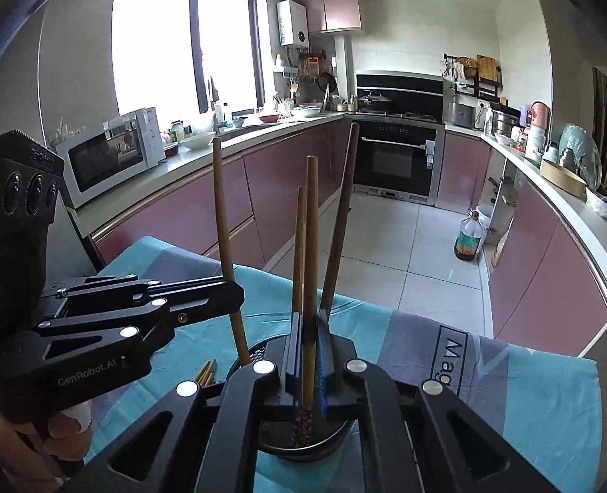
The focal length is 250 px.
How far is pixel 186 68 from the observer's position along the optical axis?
122.6cm

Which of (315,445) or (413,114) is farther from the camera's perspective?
(413,114)

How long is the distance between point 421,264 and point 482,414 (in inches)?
55.84

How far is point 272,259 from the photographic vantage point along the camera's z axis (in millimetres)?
1464

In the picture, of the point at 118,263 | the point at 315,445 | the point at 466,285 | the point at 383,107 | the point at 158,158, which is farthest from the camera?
the point at 383,107

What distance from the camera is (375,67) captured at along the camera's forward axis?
2037 millimetres

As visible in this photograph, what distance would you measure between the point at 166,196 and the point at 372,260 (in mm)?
1234

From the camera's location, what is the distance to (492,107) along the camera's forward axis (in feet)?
4.078

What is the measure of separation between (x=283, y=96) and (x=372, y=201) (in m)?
1.318

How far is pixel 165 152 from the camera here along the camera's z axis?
3.092 feet

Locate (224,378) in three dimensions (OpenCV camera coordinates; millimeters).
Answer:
(-88, 144, 232)

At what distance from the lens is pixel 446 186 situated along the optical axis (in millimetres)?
1922

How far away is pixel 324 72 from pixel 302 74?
0.884 ft

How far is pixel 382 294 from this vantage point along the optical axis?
1.275 meters

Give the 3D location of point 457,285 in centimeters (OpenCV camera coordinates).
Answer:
(93.0, 22.6, 125.8)

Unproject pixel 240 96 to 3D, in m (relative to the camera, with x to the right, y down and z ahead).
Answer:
(-0.558, -1.342, 1.844)

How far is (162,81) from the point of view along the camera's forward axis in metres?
1.107

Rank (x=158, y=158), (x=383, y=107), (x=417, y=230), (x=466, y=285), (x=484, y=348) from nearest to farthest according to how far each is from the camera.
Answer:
1. (x=484, y=348)
2. (x=158, y=158)
3. (x=466, y=285)
4. (x=417, y=230)
5. (x=383, y=107)

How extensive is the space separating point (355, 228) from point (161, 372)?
1.749 metres

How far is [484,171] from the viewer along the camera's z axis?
1.540 metres

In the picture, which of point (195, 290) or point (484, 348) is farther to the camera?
point (484, 348)

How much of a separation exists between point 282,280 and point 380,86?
2.540 m

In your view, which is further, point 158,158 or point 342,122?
point 342,122
